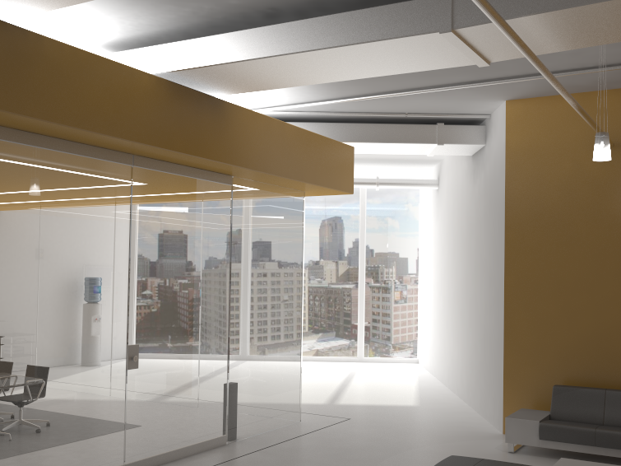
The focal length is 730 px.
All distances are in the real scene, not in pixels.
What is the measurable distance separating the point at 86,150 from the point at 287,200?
360 cm

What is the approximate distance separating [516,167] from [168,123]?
490 centimetres

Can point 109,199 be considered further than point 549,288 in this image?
No

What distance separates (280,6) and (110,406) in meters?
4.18

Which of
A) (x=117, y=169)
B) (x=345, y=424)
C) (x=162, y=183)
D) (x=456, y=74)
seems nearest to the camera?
(x=117, y=169)

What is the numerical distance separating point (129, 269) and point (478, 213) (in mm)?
6061

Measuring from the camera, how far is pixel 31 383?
6.43 metres

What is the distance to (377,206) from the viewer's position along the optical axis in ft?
59.0

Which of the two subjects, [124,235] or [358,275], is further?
[358,275]

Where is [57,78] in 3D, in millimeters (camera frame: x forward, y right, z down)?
(6119, -2108, -1282)

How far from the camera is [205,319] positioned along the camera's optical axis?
28.0 ft

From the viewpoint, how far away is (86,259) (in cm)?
701

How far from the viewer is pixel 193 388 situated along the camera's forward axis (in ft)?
27.3

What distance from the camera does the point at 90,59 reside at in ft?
21.1

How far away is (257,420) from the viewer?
940cm

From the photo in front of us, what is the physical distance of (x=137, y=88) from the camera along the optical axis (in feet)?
22.7

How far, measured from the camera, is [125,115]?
6.79 m

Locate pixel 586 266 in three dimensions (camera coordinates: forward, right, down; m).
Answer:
(9.29, 3.52, 0.43)

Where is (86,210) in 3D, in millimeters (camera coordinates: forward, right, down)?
(7020, -2147, -216)

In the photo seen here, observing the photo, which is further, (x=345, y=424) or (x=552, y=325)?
(x=345, y=424)

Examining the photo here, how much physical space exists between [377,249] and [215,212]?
9.62 metres

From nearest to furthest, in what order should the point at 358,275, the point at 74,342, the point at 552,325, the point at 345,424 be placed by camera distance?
the point at 74,342, the point at 552,325, the point at 345,424, the point at 358,275

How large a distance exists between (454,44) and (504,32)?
1035 millimetres
